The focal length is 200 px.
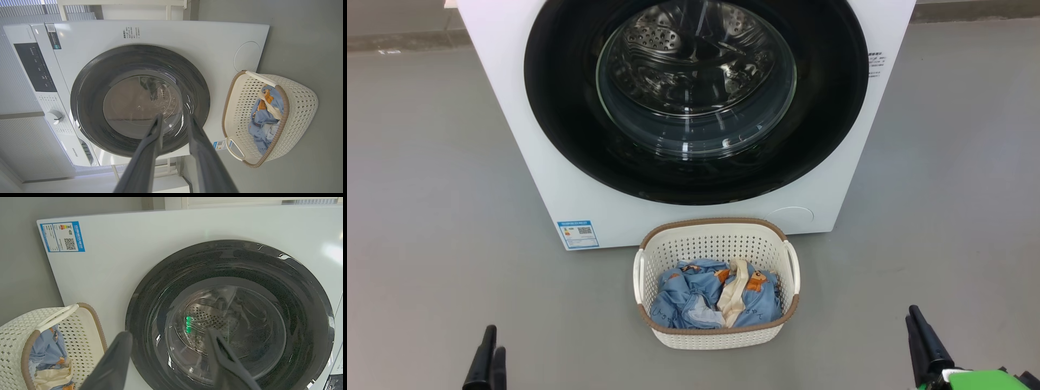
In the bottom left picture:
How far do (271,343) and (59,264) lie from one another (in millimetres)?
556

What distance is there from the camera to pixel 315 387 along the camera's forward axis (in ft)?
1.62

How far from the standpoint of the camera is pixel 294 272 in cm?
36.4

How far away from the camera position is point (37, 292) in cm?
50.1

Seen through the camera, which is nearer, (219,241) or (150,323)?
(219,241)

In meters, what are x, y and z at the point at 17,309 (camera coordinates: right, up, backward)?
(-0.343, -0.036, -0.449)

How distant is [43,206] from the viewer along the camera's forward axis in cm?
50.9

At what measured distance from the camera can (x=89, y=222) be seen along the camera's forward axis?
17.35 inches

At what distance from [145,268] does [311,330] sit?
37.0cm

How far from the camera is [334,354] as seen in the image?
0.45m

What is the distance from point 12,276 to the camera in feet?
1.44

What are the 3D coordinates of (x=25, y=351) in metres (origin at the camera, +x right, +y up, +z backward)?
(-0.241, -0.095, -0.330)

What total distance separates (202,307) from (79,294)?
1.051 feet

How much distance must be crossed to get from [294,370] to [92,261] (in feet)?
1.74

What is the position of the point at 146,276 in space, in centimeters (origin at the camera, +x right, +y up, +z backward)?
(-5.3, 3.4, -43.5)

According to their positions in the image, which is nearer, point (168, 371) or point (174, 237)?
point (174, 237)

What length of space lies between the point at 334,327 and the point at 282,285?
0.420ft

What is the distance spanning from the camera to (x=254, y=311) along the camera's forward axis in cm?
47.7

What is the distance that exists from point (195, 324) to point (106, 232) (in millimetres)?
312

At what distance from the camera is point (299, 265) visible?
0.35 m

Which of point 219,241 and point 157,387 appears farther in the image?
point 157,387
